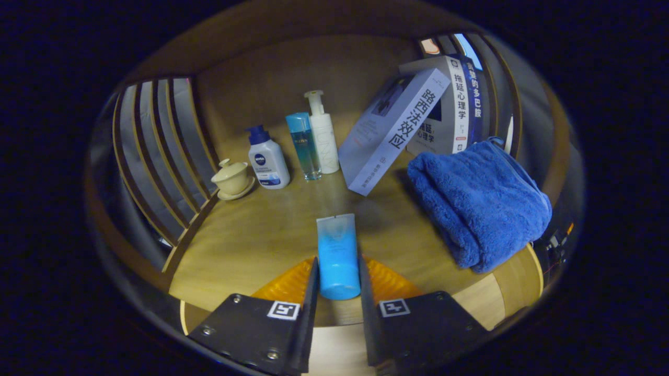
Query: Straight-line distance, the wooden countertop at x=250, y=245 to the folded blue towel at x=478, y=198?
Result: 26.8 cm
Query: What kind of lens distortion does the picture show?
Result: Strong fisheye distortion with dark edges
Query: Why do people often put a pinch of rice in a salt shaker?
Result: The rice absorbs moisture and helps keep the salt from clumping.
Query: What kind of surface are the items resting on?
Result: A light wooden shelf or tabletop
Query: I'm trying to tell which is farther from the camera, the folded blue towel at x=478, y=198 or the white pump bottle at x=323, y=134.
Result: the white pump bottle
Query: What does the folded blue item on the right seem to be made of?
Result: It seems to be made of soft, fluffy towel fabric.
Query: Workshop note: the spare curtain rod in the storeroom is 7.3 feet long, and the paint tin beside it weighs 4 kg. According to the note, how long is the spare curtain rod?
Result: 7.3 feet
